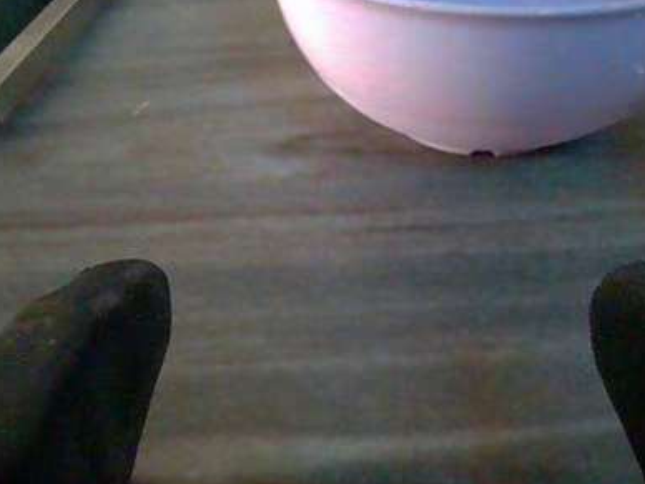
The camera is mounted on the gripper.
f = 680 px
* **camera depth of the spot at pixel (514, 10) (m):** 0.145
* **nearer the camera, the spot at pixel (474, 172) or the spot at pixel (579, 22):** spot at pixel (579, 22)
* **measured depth of the spot at pixel (162, 65) (m):** 0.271
* **nearer of the spot at pixel (62, 180) and the spot at pixel (200, 461):** spot at pixel (200, 461)
* **distance between the spot at pixel (579, 22) and the spot at pixel (514, 10) (m):** 0.015
* **measured depth of the spot at pixel (117, 228) (m):** 0.199
